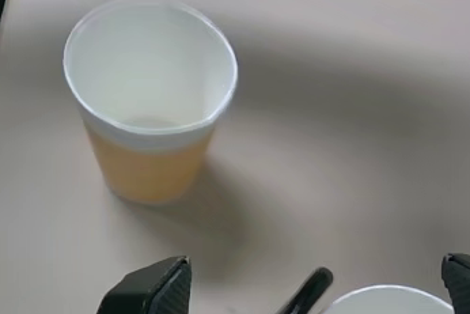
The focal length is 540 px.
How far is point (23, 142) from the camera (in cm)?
30.4
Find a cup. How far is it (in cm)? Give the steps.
Position in the image: (151, 68)
Opposite edges: (85, 122), (236, 66)
Apparent size = √((236 - 85)² + (122 - 66)²) = 161 px
True size ≈ 7.2 cm
Distance from the camera = focal length × true size / apparent size = 540 × 7.2 / 161 = 24.1 cm
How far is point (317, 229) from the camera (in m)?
0.319
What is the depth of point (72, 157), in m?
0.307
